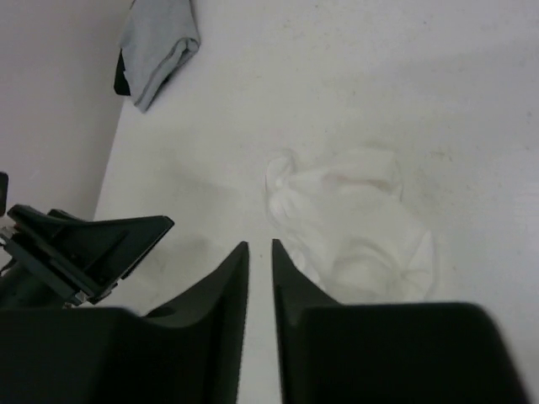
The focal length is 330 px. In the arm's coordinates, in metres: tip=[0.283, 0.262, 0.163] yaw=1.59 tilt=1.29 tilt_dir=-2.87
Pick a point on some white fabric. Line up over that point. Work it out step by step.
White fabric: at (350, 236)
Going straight down, the gripper lands at: (392, 273)
Error right in the picture ≈ -0.029 m
Error up in the picture ≈ 0.034 m
Picture right, in the arm's axes = (cos(yaw), sin(yaw)) = (cos(1.59), sin(1.59)) = (-0.019, 1.000)
Picture up, in the arm's axes = (-sin(yaw), cos(yaw)) = (-1.000, -0.019)
Move = error right * picture right + error up * picture up = -0.029 * (-0.019, 1.000) + 0.034 * (-1.000, -0.019) = (-0.033, -0.030) m
New position = tip + move = (0.283, 0.262) + (-0.033, -0.030) = (0.250, 0.232) m
Length of the move = sqrt((-0.033)^2 + (-0.030)^2) = 0.045 m
Already lined up (within 0.02 m)? 0.045 >= 0.02, so no
